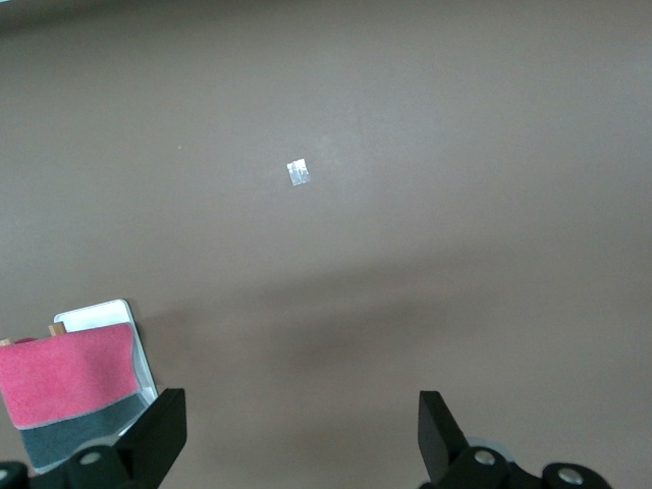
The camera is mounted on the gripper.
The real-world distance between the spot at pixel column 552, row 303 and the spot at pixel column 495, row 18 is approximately fifteen inches.
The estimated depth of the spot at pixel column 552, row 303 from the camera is twenty-one inches.
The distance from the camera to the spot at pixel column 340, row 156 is twenty inches.
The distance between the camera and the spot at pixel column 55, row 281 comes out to twenty-two inches.
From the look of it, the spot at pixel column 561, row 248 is twenty-one inches from the camera.
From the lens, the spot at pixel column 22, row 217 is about twenty-one inches away.
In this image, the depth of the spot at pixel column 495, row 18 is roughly nineteen inches.
